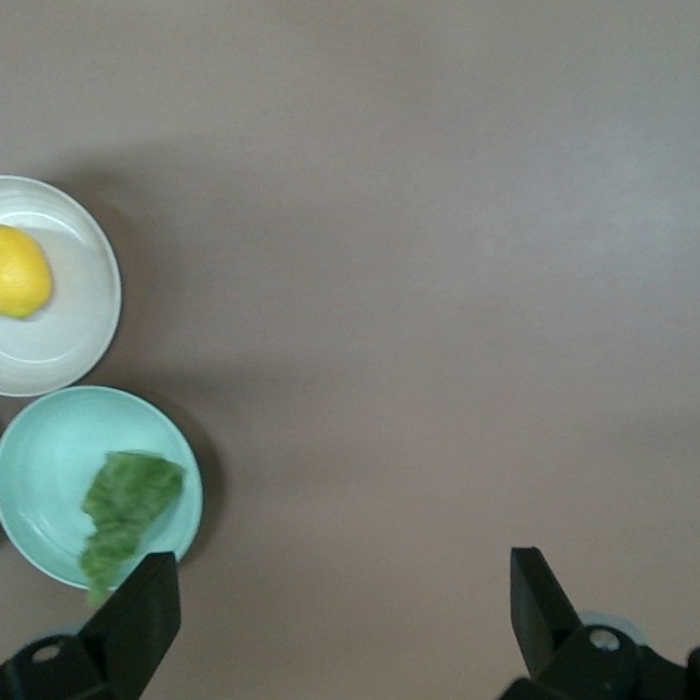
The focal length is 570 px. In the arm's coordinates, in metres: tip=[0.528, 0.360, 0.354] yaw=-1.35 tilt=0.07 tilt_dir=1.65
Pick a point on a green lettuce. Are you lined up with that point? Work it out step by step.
Green lettuce: at (133, 489)
Going straight down, the gripper lands at: (397, 377)
Offset right in the picture ≈ -0.239 m
Offset up in the picture ≈ -0.099 m
Picture right, in the arm's axes = (cos(yaw), sin(yaw)) = (cos(-1.35), sin(-1.35)) = (0.219, -0.976)
Picture up, in the arm's axes = (-sin(yaw), cos(yaw)) = (0.976, 0.219)
Move = offset right * picture right + offset up * picture up = -0.239 * (0.219, -0.976) + (-0.099) * (0.976, 0.219) = (-0.149, 0.212) m
New position = tip + move = (0.528, 0.360) + (-0.149, 0.212) = (0.379, 0.572) m
Length of the move = sqrt((-0.149)^2 + 0.212^2) = 0.259 m
Lined up (within 0.02 m)? 0.259 >= 0.02, so no
